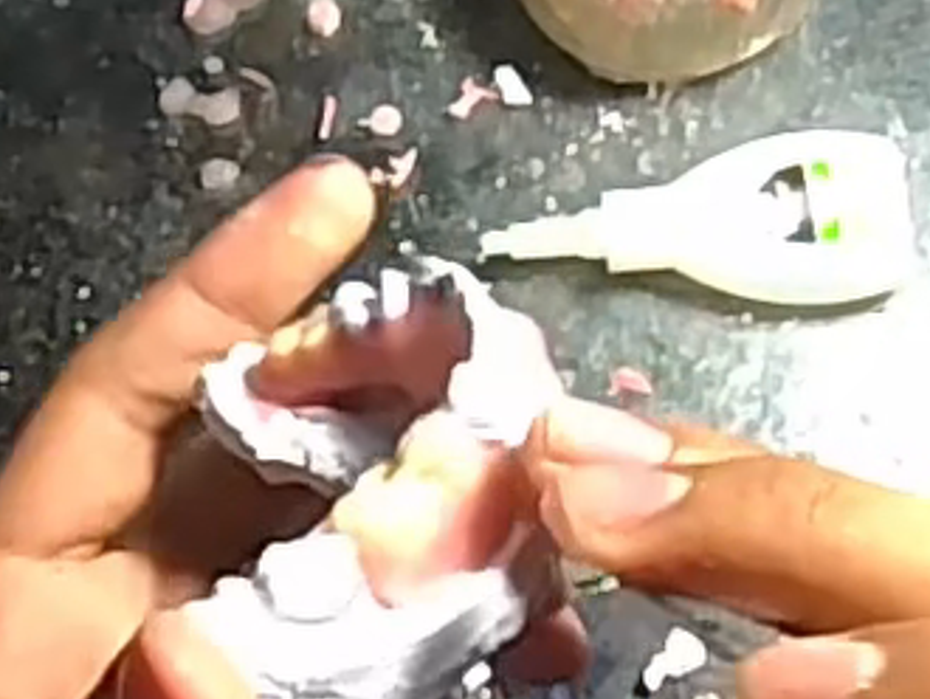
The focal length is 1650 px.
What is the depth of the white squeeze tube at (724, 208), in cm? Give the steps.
Edges: (481, 235), (915, 235)
True size: about 9.2 cm
Size in pixels = 915 - 481 = 434 px
Depth = focal length * true size / size in pixels = 1650 * 9.2 / 434 = 35.0 cm
